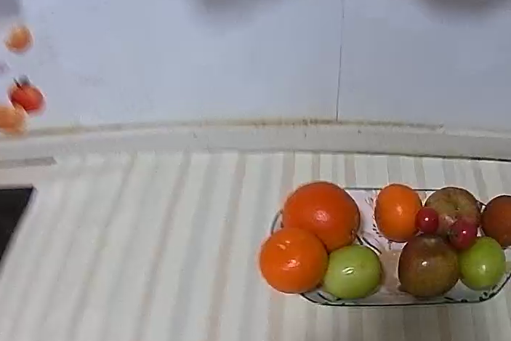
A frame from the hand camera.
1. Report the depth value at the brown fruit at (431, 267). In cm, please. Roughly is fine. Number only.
42
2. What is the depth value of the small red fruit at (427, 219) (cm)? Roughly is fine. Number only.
44
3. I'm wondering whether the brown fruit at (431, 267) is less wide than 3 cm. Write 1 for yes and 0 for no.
0
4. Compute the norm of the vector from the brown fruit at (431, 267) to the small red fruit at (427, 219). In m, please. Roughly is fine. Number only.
0.06
